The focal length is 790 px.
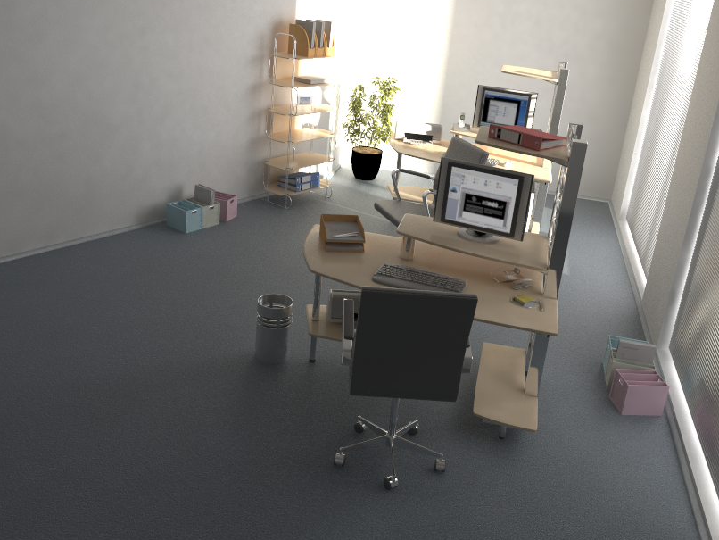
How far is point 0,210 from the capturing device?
5.57m

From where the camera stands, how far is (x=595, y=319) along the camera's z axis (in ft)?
18.7

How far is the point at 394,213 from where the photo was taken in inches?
228

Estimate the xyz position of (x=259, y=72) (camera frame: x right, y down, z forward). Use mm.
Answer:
(-905, -1777, 7079)

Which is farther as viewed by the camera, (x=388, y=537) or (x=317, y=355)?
(x=317, y=355)

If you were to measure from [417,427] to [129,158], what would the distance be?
3.47m

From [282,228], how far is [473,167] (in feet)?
9.51

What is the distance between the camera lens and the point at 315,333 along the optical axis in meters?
4.51

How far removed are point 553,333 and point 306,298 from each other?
224cm

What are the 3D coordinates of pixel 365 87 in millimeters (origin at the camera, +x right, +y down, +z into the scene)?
(60, -1871, 8075)

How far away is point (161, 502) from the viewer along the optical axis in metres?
3.52

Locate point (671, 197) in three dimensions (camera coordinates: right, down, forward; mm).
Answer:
(2178, -505, 5504)

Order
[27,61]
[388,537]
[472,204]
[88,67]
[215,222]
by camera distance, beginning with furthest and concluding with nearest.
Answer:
[215,222] → [88,67] → [27,61] → [472,204] → [388,537]

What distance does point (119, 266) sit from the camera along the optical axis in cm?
580

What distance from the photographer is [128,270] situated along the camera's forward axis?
5748 mm

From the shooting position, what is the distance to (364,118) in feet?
26.8

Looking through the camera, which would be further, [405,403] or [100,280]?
[100,280]

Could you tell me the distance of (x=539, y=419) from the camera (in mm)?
4419

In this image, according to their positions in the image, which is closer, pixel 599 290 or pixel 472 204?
pixel 472 204

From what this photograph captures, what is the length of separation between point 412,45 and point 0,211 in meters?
4.63

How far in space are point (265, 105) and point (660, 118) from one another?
3.50 m

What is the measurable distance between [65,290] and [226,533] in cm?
262

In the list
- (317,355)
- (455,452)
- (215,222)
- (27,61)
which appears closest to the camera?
(455,452)
